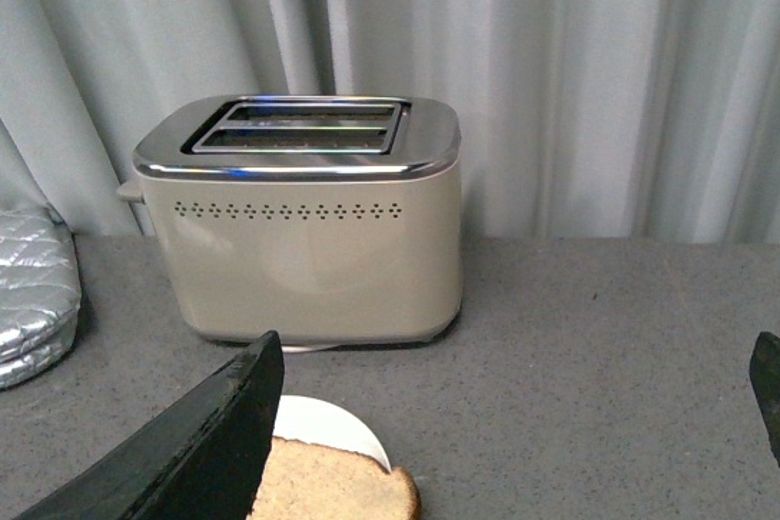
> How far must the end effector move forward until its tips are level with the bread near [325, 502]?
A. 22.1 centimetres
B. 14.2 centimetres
B.
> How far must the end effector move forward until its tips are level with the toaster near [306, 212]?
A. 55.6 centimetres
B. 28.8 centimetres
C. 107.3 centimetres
B.
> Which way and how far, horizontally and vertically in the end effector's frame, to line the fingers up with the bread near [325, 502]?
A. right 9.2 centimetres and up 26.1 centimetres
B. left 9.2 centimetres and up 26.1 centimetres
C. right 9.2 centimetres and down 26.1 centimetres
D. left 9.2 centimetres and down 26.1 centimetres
D.
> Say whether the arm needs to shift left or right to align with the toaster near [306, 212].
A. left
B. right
A.
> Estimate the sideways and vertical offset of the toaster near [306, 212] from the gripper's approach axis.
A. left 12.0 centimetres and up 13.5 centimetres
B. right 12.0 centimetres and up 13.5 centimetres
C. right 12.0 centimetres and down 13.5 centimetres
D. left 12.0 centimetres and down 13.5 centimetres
D.
